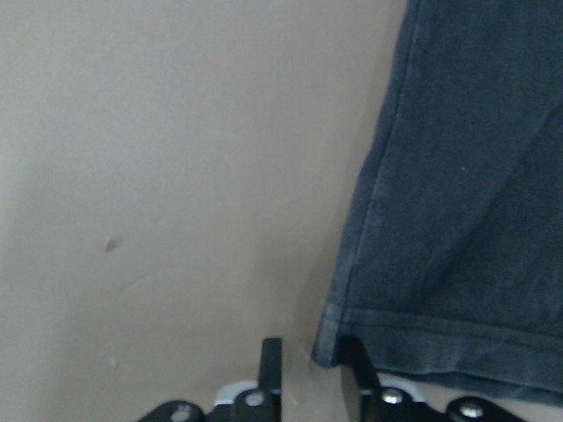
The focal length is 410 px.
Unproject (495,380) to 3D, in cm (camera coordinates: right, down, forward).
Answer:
(8.6, 6.8, 16.3)

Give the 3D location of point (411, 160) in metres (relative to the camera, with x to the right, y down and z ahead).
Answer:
(0.050, -0.019, 0.157)

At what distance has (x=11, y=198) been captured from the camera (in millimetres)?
144

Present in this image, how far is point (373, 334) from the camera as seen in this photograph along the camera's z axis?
156mm

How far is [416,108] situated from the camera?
0.513 ft

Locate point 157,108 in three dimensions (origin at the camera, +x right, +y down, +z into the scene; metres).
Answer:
(-0.045, -0.037, 0.148)

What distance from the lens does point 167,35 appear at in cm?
14.8

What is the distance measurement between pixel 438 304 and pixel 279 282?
0.063 metres

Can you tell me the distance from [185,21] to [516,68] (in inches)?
5.10

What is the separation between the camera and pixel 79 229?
147 mm

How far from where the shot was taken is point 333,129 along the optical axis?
155 mm

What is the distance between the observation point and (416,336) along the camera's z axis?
158 mm

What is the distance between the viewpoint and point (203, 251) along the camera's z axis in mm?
152

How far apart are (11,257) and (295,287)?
4.05 inches

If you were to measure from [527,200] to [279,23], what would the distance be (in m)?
0.120

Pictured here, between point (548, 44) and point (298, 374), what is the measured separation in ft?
0.539

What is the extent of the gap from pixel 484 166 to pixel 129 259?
0.140m

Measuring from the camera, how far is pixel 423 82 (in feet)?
0.513
